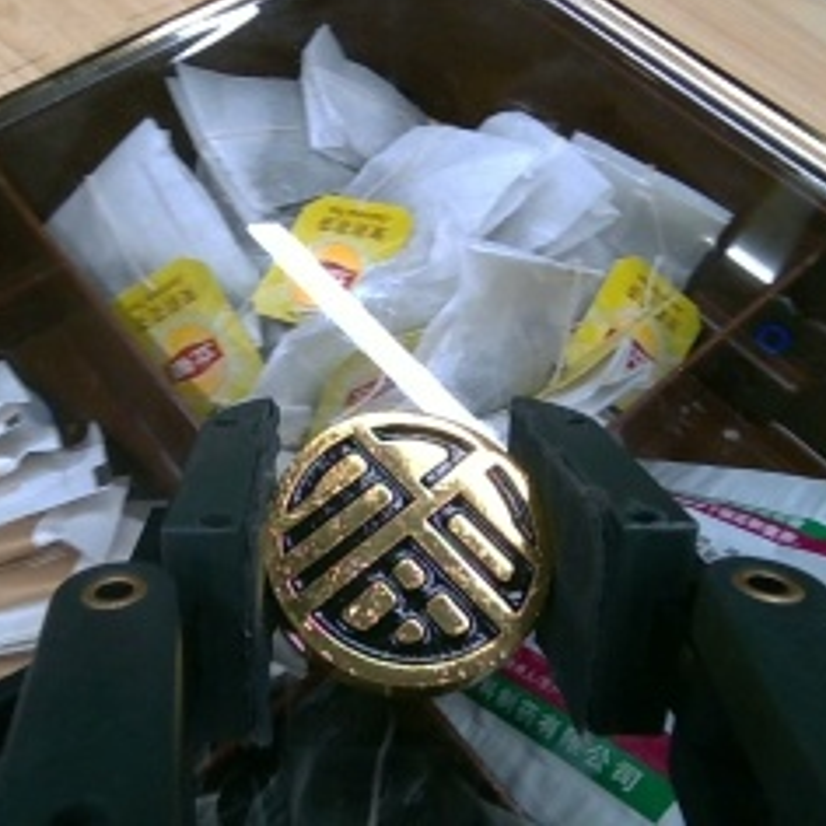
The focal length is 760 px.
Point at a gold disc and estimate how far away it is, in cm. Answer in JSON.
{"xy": [404, 554], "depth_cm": 8.0}
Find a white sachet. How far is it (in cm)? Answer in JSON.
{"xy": [362, 117], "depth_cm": 18.6}
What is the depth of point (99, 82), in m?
0.17
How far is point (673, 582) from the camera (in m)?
0.07
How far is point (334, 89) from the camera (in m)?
0.19
